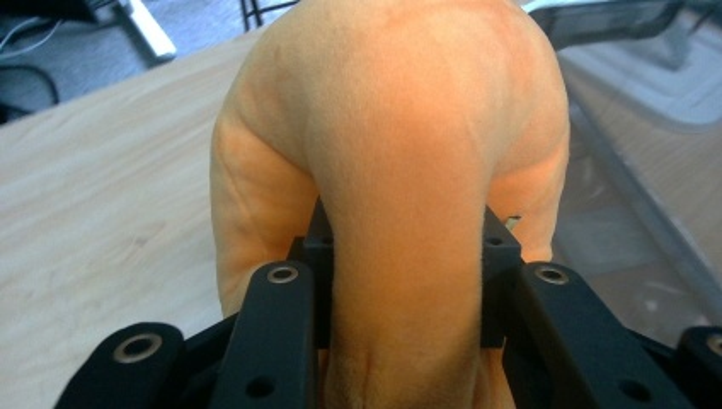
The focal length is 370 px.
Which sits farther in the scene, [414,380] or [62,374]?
[62,374]

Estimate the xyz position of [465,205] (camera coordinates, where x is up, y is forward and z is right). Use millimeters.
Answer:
(0, 72, 20)

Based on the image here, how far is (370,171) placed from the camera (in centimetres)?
7.1

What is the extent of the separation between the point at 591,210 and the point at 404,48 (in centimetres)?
29.7

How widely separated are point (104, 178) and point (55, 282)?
0.10 meters

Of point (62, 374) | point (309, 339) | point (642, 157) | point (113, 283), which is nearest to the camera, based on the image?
point (309, 339)

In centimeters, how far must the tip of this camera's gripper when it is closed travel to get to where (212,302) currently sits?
20.2

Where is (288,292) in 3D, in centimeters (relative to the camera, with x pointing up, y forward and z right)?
(-1.6, 6.9, -1.4)

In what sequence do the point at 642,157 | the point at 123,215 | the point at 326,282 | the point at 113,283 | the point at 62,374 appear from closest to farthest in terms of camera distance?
the point at 326,282
the point at 62,374
the point at 113,283
the point at 123,215
the point at 642,157

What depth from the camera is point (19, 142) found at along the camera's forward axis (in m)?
0.35

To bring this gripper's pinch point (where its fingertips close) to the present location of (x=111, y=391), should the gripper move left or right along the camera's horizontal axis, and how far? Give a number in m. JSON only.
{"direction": "left", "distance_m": 0.044}

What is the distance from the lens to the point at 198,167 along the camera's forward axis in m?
0.33

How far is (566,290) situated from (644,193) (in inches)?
12.60

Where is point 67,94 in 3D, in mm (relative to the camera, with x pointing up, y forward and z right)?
(400, 1329, -1065)

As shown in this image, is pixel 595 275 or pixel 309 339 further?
pixel 595 275

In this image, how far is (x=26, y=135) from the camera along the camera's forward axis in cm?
35.6

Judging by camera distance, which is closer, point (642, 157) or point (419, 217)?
point (419, 217)

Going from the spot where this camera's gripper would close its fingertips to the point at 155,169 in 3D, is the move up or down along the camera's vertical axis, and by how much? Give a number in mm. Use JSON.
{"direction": "up", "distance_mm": 39}

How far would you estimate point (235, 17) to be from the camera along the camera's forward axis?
155.1 centimetres

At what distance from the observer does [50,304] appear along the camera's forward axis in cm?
26.6

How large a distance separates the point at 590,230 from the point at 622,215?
3.5cm

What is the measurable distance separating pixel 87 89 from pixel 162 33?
1.183 feet

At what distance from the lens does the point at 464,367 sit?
72 mm

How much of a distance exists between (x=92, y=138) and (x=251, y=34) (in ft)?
0.68

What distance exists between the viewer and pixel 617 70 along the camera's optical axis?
1.313ft

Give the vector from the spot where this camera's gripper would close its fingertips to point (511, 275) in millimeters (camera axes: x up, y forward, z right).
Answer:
(-8, -32, 24)

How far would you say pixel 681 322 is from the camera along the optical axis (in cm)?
25.7
